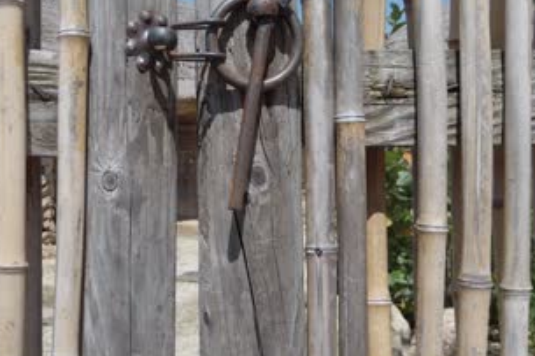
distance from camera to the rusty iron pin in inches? About 34.0 inches.
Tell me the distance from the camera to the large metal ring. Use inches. About 34.8 inches.
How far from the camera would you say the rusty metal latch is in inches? About 34.0 inches.
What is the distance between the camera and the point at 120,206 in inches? About 35.0 inches.
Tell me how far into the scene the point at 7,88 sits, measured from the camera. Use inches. About 34.0 inches.
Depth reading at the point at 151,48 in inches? About 34.3 inches.
